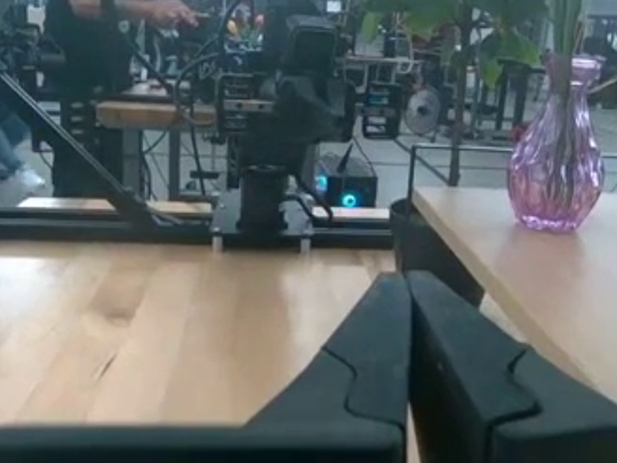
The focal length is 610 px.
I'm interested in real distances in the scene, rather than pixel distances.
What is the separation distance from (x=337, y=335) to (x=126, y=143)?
192.3 cm

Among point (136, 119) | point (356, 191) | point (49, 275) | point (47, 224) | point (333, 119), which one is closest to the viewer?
point (333, 119)

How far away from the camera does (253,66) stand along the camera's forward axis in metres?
0.60

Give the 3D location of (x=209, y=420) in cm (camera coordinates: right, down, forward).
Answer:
(-6.6, 12.8, 42.5)

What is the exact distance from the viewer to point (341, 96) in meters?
0.58

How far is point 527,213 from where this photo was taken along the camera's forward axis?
391 millimetres

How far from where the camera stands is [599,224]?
407mm

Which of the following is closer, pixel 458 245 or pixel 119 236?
pixel 458 245

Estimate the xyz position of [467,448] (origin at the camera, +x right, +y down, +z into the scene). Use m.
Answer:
(0.018, 0.025, 0.069)

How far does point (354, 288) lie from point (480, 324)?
22.31 inches

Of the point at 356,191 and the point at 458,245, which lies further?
the point at 356,191

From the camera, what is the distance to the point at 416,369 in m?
0.09

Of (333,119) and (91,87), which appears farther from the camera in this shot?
(91,87)

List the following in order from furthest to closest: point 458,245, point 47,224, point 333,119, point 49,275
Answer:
1. point 47,224
2. point 49,275
3. point 333,119
4. point 458,245

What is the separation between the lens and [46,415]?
0.42 meters

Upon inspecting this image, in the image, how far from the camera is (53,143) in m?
0.71

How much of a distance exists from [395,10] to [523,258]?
27.9cm

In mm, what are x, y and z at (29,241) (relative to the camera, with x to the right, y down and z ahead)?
(-320, 11, 723)

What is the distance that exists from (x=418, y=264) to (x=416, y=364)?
49.8 centimetres

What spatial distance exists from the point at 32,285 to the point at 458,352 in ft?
2.01

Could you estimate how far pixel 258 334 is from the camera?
0.55 metres

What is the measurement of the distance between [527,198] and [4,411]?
374 mm

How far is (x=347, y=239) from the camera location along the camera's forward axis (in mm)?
762
